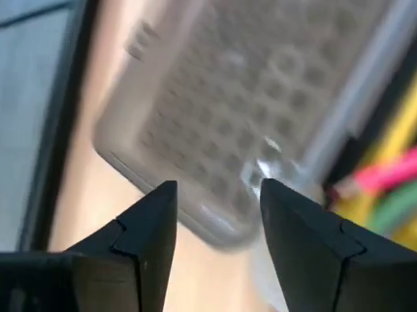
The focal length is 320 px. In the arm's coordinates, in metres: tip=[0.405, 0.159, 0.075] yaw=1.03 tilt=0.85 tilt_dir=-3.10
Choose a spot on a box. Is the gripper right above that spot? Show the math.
Box: at (269, 108)
Going straight down, the gripper lands at: (287, 214)
Error right in the picture ≈ -0.003 m
Error up in the picture ≈ 0.061 m
Picture right, in the arm's axes = (cos(yaw), sin(yaw)) = (cos(1.03), sin(1.03)) = (0.515, 0.857)
Picture up, in the arm's axes = (-sin(yaw), cos(yaw)) = (-0.857, 0.515)
Move = error right × picture right + error up × picture up = -0.003 × (0.515, 0.857) + 0.061 × (-0.857, 0.515) = (-0.054, 0.029) m
Goal = tip + move = (0.405, 0.159) + (-0.054, 0.029) = (0.351, 0.188) m
Distance to move = √((-0.054)² + 0.029²) = 0.061 m
Lined up (within 0.02 m)? 0.061 ≥ 0.02, so no
